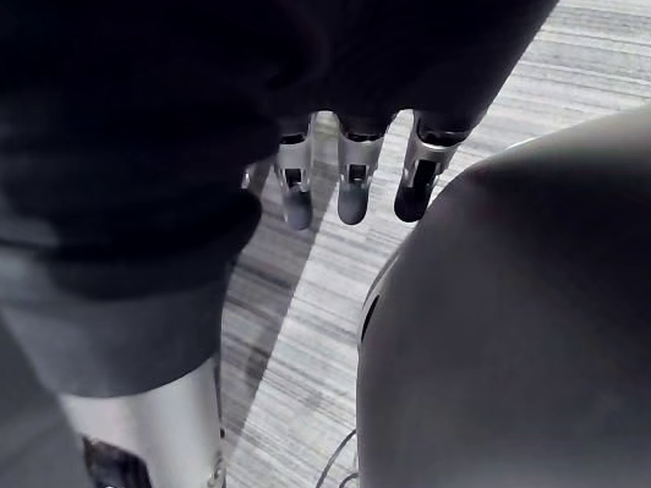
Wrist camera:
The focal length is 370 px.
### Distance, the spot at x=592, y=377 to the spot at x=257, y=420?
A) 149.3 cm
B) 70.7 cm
B) 70.7 cm

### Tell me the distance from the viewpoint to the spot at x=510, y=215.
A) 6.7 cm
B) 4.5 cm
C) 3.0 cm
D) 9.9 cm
D) 9.9 cm

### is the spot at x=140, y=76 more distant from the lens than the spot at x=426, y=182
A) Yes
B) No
B) No

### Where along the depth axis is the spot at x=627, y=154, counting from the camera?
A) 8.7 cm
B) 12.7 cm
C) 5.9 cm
A) 8.7 cm

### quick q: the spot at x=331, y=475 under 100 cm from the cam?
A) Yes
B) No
A) Yes

